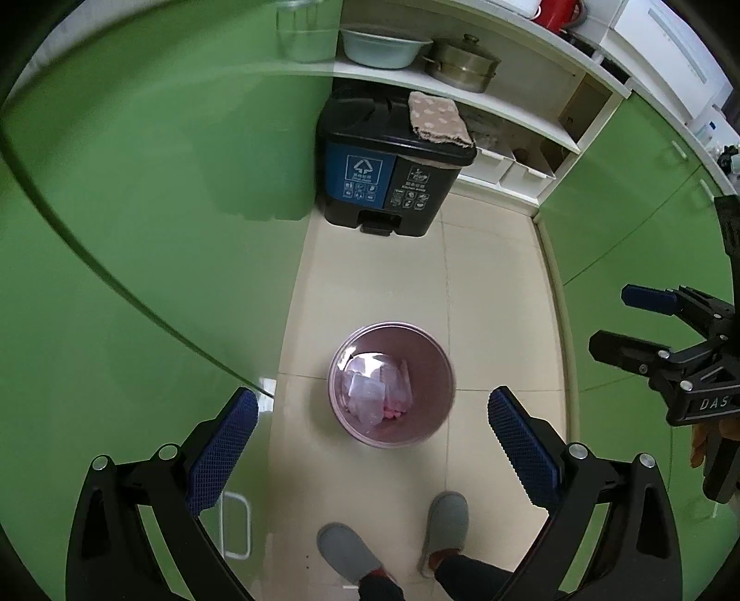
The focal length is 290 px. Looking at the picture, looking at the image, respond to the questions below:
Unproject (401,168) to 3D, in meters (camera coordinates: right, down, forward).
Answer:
(0.074, -0.371, 0.657)

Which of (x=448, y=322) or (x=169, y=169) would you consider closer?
(x=169, y=169)

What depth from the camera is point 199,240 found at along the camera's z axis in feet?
0.661

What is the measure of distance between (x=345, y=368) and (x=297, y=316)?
0.820 ft

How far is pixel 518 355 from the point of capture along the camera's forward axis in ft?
2.708

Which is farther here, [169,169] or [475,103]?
[475,103]

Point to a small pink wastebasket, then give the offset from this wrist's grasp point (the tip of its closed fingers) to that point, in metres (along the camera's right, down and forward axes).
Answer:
[392, 383], offset (0.044, 0.120, 0.485)

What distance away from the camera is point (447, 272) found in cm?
90.1

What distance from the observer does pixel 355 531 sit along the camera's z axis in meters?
0.569

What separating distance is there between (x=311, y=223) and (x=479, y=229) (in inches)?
24.38

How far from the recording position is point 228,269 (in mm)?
279

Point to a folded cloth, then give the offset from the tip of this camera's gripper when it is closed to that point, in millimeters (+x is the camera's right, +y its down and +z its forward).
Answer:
[437, 115], offset (171, -555, 474)

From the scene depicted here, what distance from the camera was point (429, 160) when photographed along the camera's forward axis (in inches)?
24.12

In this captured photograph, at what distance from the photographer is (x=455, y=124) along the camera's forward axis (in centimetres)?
60.4

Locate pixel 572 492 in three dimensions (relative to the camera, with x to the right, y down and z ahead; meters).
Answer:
(0.050, 0.045, 0.048)

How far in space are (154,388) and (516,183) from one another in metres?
1.252

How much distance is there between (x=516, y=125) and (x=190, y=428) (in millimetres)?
1366

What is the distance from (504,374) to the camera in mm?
793

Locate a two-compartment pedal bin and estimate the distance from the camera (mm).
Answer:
(393, 170), 668 mm
